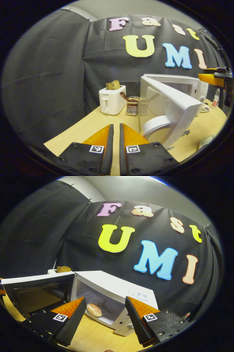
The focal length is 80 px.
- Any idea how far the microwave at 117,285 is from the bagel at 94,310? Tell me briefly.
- Best guess: 18 cm.
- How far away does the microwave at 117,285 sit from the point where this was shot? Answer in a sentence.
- It's roughly 35 cm from the lens.
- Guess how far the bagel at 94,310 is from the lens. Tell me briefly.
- About 30 cm.
